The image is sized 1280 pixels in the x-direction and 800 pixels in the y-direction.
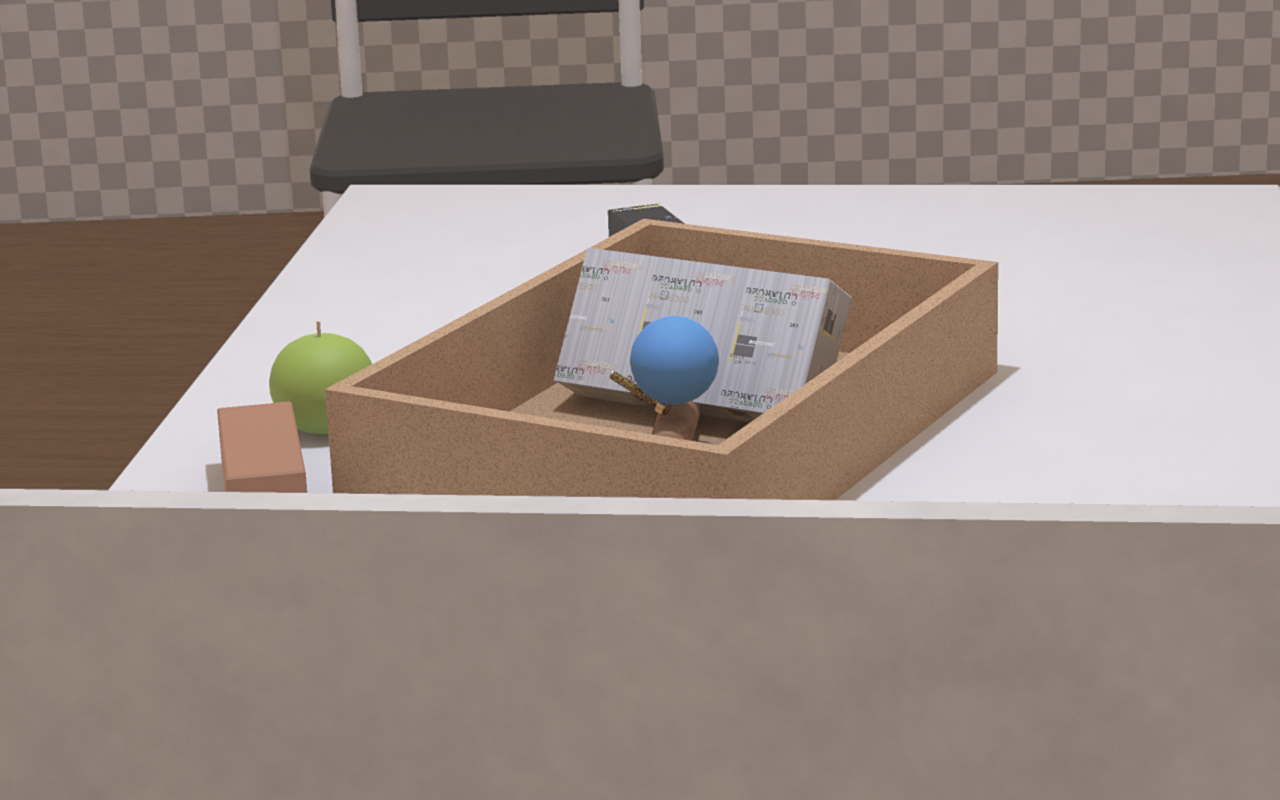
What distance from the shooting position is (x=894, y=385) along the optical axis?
1.733 meters

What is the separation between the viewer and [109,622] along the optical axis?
4.334 feet

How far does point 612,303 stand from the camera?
1818mm

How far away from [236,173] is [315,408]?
3.335 m

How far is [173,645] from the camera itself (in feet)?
4.334

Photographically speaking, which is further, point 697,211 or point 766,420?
point 697,211

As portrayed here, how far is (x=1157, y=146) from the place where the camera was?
5084 mm

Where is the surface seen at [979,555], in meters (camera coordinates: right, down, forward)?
(0.148, 0.068, 1.259)

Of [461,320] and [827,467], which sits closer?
[827,467]

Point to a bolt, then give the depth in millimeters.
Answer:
[640, 393], 1748 millimeters

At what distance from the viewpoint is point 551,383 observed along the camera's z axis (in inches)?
73.78

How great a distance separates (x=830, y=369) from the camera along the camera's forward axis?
5.475 ft

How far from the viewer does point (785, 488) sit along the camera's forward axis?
161.6 cm

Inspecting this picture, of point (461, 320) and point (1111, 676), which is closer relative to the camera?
point (1111, 676)

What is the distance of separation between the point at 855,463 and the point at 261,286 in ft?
10.073

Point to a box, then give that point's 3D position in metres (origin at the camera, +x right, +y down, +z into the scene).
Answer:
(730, 303), at (0.056, -0.059, 1.782)

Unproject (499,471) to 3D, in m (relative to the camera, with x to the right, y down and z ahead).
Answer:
(-0.079, 0.040, 1.622)

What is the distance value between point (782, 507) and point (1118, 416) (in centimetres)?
57.3

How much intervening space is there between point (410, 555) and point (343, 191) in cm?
230.7
